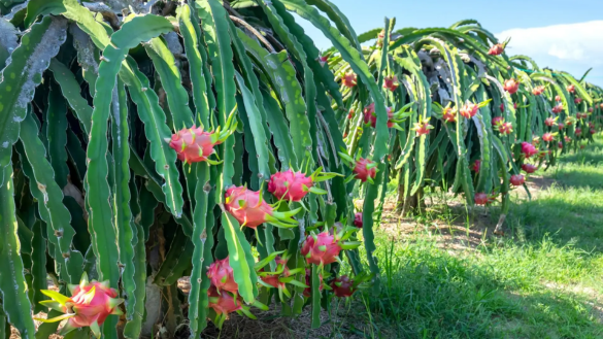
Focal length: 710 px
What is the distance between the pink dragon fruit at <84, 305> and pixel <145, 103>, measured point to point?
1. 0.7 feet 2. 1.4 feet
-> 2
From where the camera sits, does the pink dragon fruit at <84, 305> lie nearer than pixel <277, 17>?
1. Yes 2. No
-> 1
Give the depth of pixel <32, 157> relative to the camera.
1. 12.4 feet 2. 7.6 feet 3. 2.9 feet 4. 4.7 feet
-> 4
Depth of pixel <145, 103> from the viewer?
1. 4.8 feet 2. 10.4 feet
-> 1
